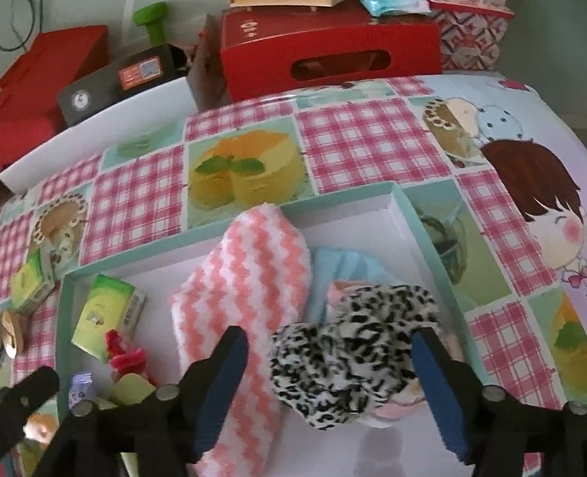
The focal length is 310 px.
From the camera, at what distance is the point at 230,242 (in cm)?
20.1

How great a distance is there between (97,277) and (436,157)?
1.046 feet

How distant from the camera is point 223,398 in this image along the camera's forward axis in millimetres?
84

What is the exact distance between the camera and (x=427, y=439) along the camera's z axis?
0.489 feet

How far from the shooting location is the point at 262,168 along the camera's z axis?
0.284m

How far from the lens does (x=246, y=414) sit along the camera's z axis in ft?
0.517

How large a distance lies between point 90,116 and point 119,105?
0.172 feet

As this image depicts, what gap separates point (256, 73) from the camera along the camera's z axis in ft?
1.274

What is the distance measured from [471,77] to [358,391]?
41.6 centimetres

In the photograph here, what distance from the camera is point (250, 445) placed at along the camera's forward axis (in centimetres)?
14.8

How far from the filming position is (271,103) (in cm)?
33.3

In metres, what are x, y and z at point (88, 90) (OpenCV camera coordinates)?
(-0.287, -0.203, 0.325)

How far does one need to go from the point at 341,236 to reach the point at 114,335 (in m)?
0.180

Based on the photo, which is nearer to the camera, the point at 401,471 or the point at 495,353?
the point at 401,471

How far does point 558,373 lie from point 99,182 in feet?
1.570

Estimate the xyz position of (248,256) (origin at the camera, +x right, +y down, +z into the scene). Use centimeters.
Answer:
(-2.7, 1.1, 19.0)

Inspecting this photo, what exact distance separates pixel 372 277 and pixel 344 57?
1.154 ft

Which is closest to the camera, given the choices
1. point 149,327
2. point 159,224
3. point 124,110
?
point 149,327

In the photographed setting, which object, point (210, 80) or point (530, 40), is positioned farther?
point (530, 40)

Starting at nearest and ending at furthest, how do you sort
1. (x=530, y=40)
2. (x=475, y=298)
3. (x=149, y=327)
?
(x=475, y=298) → (x=149, y=327) → (x=530, y=40)

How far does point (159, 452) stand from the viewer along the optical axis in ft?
0.171

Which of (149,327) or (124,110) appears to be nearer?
(149,327)

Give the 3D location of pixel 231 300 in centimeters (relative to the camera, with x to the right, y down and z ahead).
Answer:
(-3.6, 3.5, 17.5)
